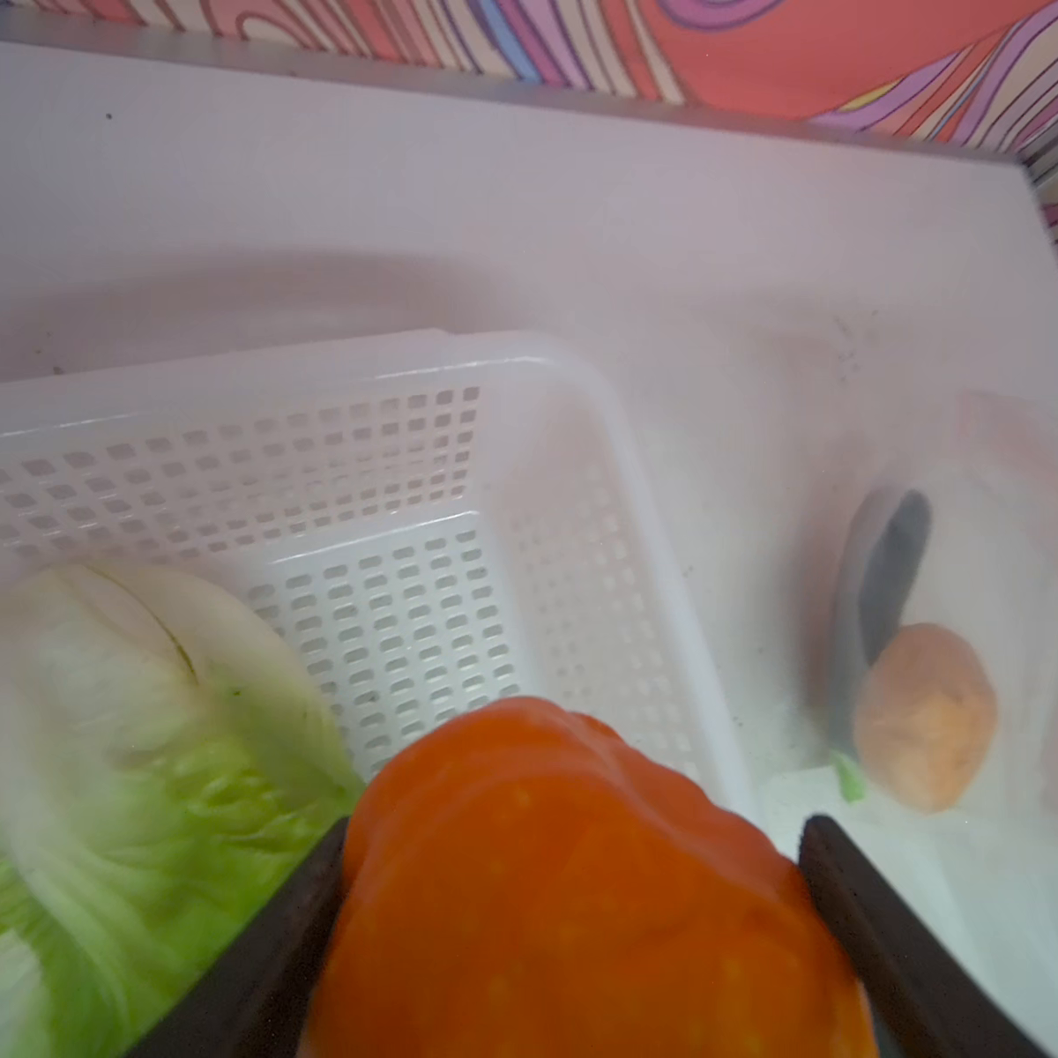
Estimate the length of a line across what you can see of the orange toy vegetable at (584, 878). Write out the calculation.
Actual size ≈ 5.9 cm
Edge pixels: (345, 878), (801, 878)
Size in pixels = 801 − 345 = 456 px
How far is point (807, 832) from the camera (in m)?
0.081
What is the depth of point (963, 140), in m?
0.582
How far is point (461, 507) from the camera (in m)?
0.304
